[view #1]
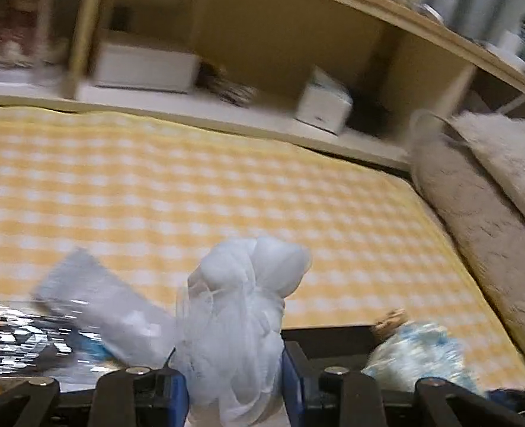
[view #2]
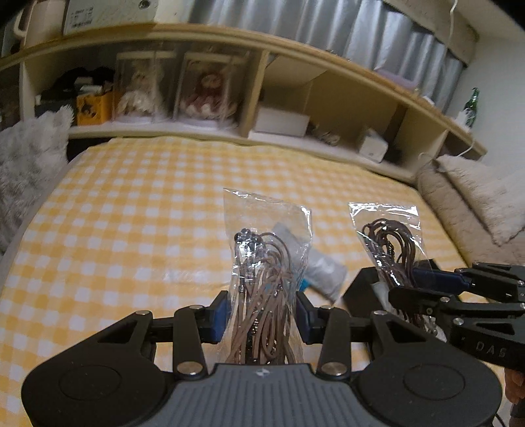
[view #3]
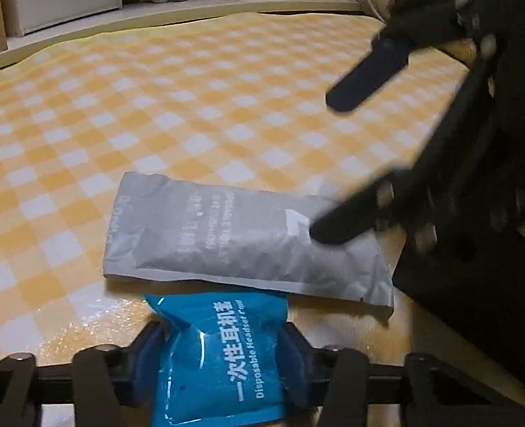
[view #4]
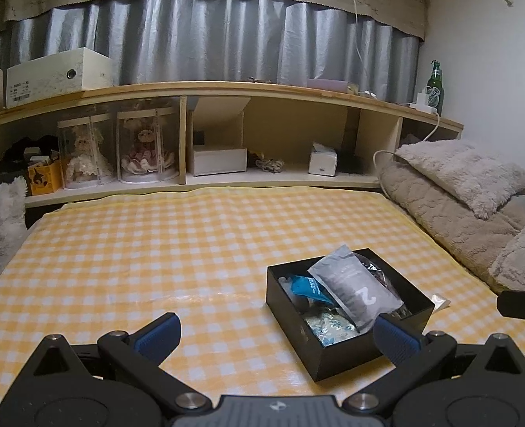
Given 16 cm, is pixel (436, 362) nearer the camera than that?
yes
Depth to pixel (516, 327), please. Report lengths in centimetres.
roughly 37.3 cm
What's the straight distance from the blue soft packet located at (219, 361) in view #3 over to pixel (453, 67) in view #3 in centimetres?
roughly 58.2 cm
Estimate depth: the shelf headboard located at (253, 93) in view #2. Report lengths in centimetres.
roughly 53.3 cm
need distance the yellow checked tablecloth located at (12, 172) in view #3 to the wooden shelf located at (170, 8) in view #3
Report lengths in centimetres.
roughly 41.2 cm
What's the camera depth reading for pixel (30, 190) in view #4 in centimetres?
roughly 71.2 cm
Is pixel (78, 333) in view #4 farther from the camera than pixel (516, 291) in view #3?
yes
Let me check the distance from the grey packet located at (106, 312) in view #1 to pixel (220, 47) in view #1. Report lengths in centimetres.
roughly 68.6 cm
